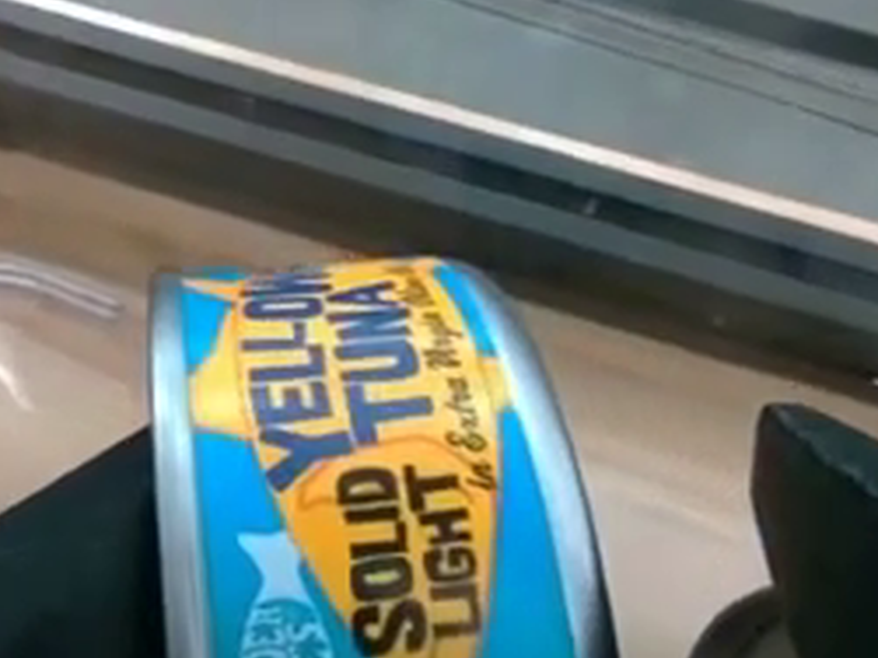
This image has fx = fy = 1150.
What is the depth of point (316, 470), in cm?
8.5
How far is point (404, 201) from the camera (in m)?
0.204
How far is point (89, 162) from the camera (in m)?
0.215
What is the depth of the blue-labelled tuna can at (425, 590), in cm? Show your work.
Real span ≈ 3.2 cm
Edge pixels: (167, 605), (600, 580)
Apparent span = √((600 - 167)² + (605 - 580)²) = 434 px
Distance from the camera = focal length · real span / apparent span = 1150 · 3.2 / 434 = 8.5 cm
